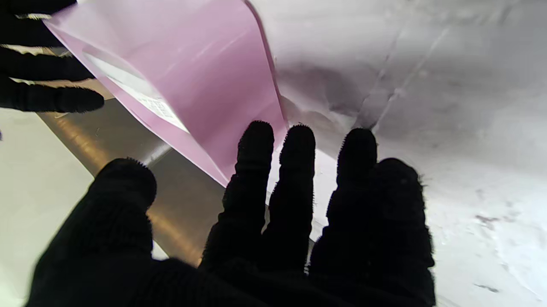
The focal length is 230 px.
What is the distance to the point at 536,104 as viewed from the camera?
69 mm

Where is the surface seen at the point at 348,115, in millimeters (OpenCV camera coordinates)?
(42, -23, 126)

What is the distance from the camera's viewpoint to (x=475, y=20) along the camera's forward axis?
2.55 inches

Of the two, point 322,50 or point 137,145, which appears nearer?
point 322,50

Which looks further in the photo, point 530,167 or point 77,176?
point 77,176

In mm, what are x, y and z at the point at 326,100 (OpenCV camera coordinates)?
(31, -32, 129)

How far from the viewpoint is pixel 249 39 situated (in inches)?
4.55

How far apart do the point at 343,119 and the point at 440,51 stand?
0.059m

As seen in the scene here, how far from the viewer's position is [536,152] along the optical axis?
7.9 centimetres

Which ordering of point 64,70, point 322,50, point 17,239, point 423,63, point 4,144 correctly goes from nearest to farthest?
1. point 423,63
2. point 322,50
3. point 64,70
4. point 17,239
5. point 4,144

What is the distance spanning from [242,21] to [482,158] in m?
0.121

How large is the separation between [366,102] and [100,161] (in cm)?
59.2

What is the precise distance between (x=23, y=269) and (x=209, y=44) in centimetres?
58.9

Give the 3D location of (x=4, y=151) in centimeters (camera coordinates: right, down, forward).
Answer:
(-60.5, -1.4, 51.6)

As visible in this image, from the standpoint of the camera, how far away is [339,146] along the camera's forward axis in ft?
0.507

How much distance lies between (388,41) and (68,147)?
676 mm

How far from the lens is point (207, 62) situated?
10.6 centimetres

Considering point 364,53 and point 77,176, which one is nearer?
point 364,53

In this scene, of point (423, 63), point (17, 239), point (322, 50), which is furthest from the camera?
point (17, 239)

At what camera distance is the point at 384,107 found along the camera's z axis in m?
0.107

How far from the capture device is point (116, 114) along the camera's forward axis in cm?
57.6

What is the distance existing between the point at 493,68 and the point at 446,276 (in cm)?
19.3

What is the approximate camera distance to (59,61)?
183mm
